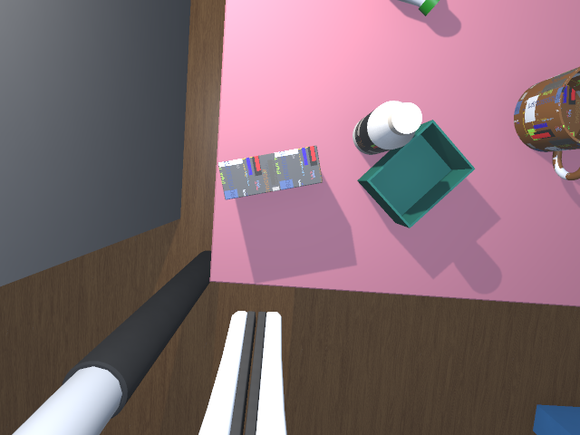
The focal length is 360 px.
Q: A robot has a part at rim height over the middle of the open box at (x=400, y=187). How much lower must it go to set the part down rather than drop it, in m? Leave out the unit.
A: 0.053
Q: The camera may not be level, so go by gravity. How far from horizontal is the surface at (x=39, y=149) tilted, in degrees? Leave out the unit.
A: 90
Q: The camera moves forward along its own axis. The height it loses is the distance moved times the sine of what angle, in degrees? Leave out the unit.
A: 84
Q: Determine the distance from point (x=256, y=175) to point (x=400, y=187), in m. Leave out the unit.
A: 0.208
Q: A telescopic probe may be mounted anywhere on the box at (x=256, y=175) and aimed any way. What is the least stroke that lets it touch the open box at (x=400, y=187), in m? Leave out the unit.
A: 0.057
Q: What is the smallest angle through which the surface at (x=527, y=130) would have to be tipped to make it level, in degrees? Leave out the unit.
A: 89
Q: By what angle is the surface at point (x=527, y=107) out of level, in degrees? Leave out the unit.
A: 89
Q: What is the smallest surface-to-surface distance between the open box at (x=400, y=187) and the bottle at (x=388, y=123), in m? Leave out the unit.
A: 0.006
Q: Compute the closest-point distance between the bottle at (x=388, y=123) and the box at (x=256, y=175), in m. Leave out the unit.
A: 0.060
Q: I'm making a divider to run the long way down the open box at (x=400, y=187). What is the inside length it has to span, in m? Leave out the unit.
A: 0.102
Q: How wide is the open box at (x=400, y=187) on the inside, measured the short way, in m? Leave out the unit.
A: 0.075
